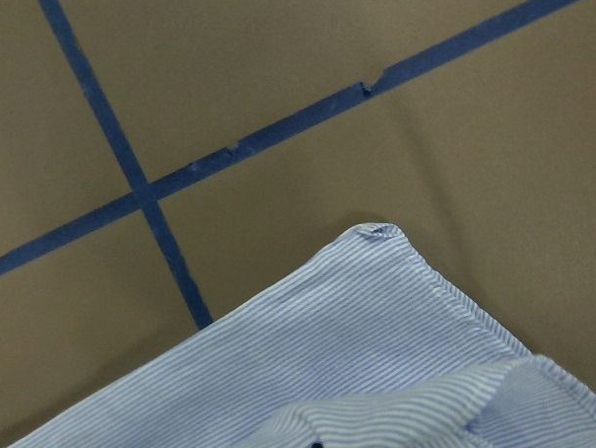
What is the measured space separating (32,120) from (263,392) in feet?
0.608

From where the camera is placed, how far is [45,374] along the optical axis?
25.7cm

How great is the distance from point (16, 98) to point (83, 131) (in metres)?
0.040

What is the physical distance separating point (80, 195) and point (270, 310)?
0.117 metres

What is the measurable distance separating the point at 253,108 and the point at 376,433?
0.505 ft

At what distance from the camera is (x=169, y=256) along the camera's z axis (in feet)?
0.785

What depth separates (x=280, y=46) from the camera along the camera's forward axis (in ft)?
0.719

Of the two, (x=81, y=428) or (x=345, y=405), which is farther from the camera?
(x=81, y=428)

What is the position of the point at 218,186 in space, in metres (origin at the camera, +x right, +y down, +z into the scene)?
(-0.041, -0.019, 0.232)

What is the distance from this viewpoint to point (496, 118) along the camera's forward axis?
21.3cm

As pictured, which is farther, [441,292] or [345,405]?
[441,292]

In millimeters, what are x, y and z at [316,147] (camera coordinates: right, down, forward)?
(9, -38, 224)

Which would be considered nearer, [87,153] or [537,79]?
[537,79]

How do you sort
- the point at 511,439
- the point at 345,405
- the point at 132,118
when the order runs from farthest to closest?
the point at 132,118 > the point at 511,439 > the point at 345,405

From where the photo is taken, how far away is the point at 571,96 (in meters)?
0.209

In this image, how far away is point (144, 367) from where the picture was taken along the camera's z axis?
0.236 meters

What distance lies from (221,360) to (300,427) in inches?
3.34

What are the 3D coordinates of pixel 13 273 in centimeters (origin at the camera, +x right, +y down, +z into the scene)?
(-15.7, 2.7, 25.1)

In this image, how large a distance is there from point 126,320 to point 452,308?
17.1 cm

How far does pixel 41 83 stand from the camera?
0.770 feet

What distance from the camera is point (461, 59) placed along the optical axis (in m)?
0.211

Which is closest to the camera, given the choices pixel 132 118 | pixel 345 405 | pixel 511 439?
pixel 345 405

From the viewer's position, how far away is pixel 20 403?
261 mm
